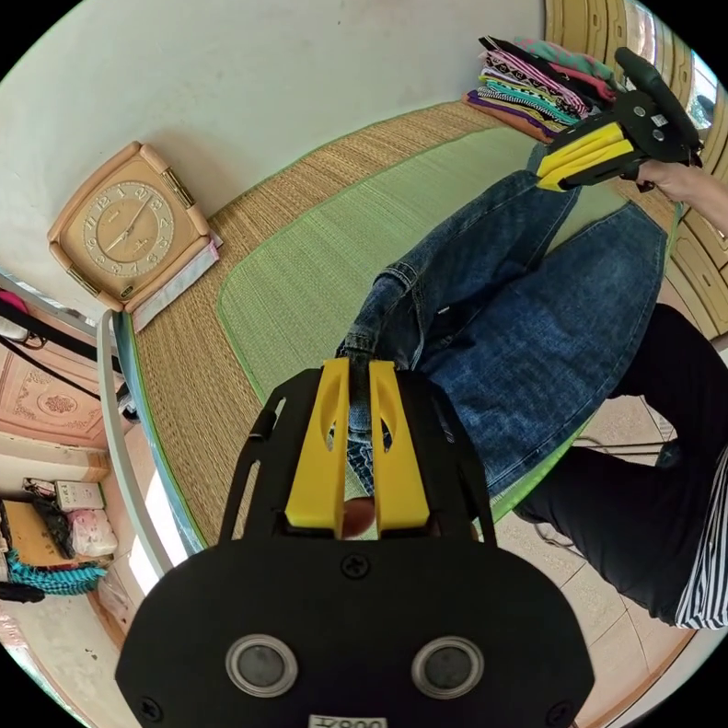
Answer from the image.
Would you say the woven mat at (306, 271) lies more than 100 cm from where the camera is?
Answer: no
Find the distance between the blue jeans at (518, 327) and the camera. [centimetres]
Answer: 40.7 cm
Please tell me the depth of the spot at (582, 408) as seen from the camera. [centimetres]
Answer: 35.1 cm
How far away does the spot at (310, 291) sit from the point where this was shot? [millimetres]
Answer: 514 mm
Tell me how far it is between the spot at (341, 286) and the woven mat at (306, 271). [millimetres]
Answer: 92 mm
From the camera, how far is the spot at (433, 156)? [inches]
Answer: 23.9 in
